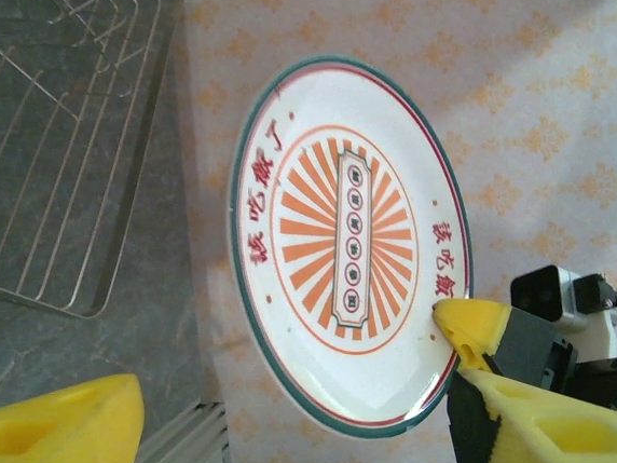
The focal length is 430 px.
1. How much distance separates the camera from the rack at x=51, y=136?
43.0cm, roughly.
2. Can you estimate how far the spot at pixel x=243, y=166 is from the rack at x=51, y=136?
About 37.8cm.
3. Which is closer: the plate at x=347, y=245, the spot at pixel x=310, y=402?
It's the spot at pixel x=310, y=402.
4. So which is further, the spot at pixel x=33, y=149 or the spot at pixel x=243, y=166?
Looks like the spot at pixel x=33, y=149.
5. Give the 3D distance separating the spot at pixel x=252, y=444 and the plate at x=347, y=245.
Somewhere around 65.5cm.
